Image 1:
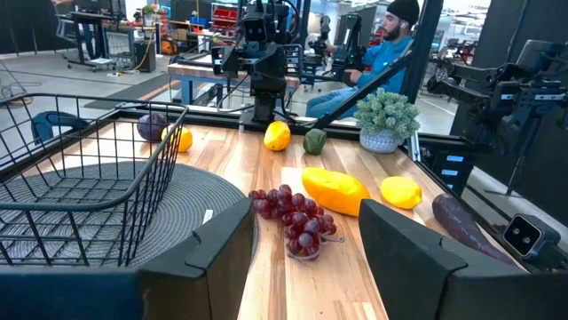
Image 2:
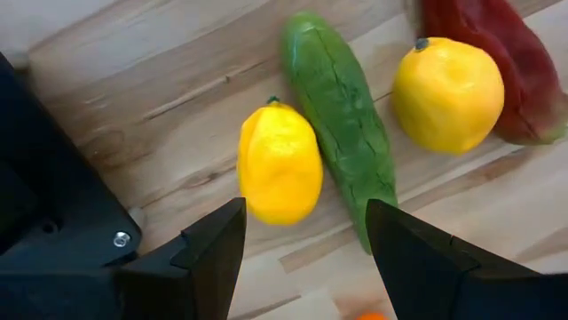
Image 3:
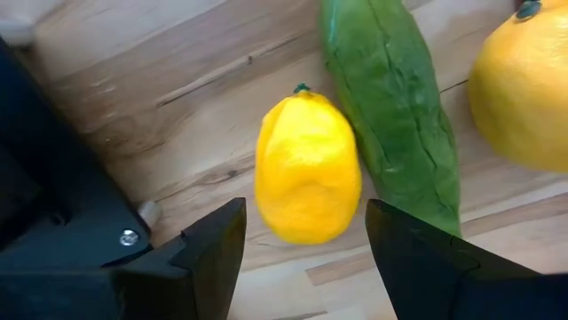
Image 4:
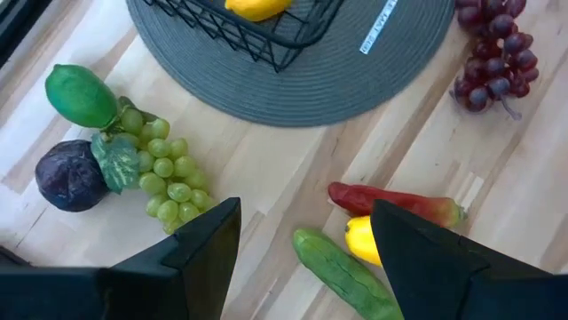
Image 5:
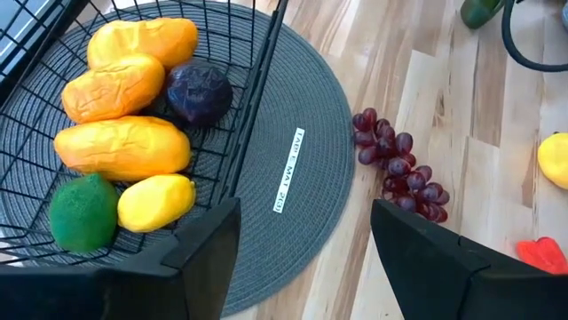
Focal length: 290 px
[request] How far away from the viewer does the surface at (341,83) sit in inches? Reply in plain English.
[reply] The camera sees the surface at (341,83) at a depth of 14.1 in.
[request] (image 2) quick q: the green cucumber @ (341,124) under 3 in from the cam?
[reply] No.
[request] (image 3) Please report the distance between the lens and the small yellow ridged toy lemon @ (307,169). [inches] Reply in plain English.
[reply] The range from the camera to the small yellow ridged toy lemon @ (307,169) is 4.6 in.
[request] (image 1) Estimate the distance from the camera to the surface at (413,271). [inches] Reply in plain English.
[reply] The surface at (413,271) is at a depth of 2.8 in.
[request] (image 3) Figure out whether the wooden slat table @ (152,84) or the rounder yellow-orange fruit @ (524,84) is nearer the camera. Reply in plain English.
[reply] Of the rounder yellow-orange fruit @ (524,84) and the wooden slat table @ (152,84), nearest the camera position is the rounder yellow-orange fruit.
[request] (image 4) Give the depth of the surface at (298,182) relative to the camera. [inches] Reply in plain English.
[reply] From where the picture was taken, the surface at (298,182) is about 12.0 in away.
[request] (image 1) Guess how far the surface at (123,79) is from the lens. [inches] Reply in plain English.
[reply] Seen from the camera, the surface at (123,79) lies at a depth of 162.4 in.
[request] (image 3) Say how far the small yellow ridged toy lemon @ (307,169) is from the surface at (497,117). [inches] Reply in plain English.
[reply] Measured in 3D, the distance from the small yellow ridged toy lemon @ (307,169) to the surface at (497,117) is 3.0 in.
